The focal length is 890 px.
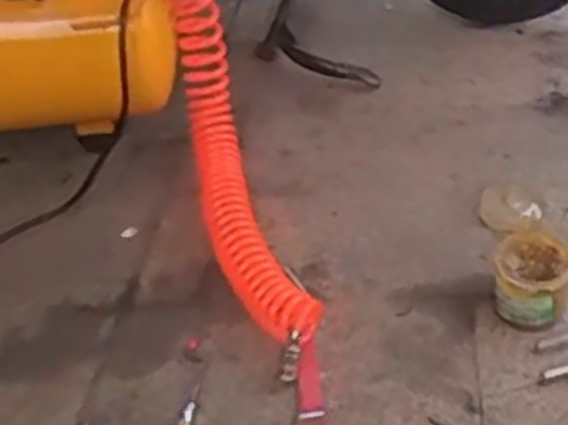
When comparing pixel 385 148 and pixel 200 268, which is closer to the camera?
pixel 200 268

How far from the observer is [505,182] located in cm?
113.5

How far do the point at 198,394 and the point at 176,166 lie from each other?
375 millimetres

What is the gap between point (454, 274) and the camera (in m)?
1.033

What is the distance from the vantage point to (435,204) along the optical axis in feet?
3.656

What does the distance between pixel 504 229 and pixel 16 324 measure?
551mm

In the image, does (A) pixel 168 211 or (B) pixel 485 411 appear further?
(A) pixel 168 211

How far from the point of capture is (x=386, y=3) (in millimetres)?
1487

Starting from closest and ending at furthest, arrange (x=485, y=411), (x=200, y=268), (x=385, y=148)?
(x=485, y=411), (x=200, y=268), (x=385, y=148)

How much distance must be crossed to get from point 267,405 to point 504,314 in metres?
0.257

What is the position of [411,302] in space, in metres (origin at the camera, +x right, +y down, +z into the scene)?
(0.143, 0.100, 0.994)

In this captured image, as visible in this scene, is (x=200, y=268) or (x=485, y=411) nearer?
(x=485, y=411)

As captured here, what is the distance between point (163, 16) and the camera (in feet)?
3.600

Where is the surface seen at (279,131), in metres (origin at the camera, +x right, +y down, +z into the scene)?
(-0.003, -0.116, 1.283)

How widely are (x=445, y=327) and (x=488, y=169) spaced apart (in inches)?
11.42

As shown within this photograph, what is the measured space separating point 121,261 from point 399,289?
0.319 meters

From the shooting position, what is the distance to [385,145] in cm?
123.0

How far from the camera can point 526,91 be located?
4.283 ft

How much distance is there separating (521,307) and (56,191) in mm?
616

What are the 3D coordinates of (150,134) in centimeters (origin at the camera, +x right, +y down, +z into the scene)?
(-16.5, -10.4, 120.3)

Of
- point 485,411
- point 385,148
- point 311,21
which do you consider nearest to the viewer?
point 485,411

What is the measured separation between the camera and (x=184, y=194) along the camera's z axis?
1.175m

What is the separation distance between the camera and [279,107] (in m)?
1.314
